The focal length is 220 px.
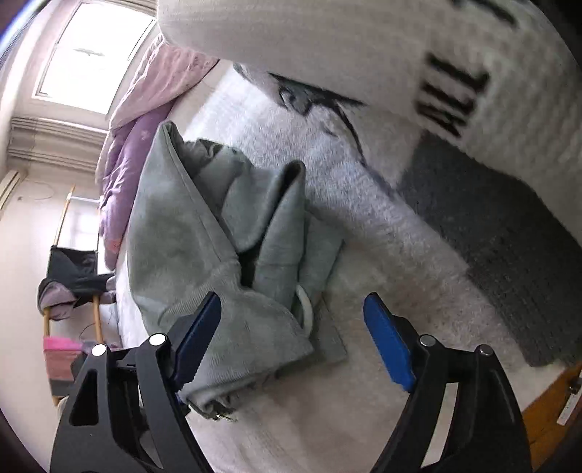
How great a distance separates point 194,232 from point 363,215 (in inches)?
5.00

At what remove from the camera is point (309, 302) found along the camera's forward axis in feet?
0.547

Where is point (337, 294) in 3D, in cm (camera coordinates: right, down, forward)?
(3.4, 4.3, 16.2)

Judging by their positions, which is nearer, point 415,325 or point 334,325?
point 415,325

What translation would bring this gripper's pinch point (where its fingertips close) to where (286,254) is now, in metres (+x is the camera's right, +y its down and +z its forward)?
(-0.005, -0.024, 0.036)

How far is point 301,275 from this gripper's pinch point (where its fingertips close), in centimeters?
4.6

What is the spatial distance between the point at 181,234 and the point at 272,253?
2.97 inches

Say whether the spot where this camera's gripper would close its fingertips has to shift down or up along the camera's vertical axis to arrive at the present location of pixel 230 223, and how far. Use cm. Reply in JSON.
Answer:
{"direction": "up", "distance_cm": 4.8}

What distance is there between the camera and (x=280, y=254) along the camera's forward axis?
16.5 centimetres

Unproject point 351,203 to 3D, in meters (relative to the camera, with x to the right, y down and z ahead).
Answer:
(0.045, -0.025, 0.162)

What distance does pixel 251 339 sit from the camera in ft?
0.492

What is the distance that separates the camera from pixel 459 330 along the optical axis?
3.96 inches

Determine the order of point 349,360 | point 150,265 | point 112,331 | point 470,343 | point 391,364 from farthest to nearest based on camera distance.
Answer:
point 112,331
point 150,265
point 349,360
point 470,343
point 391,364

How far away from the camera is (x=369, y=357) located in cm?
13.7

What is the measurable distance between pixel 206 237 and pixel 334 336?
0.122 m

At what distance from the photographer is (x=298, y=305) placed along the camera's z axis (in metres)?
0.171

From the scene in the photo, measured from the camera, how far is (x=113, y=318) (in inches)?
52.65

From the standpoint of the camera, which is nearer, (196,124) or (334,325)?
(334,325)

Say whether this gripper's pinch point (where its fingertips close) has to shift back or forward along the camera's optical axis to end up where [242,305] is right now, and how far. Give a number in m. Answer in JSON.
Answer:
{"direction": "forward", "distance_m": 0.024}

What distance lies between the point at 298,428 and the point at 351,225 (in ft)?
0.674

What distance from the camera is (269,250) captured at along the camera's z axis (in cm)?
16.4

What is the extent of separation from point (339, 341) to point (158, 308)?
0.523ft

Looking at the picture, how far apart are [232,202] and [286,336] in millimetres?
113

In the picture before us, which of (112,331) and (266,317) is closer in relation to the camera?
(266,317)

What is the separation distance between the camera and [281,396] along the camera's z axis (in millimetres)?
184

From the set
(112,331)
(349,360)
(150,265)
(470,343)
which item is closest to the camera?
(470,343)

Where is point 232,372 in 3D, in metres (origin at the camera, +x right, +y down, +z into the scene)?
(-0.043, 0.100, 0.140)
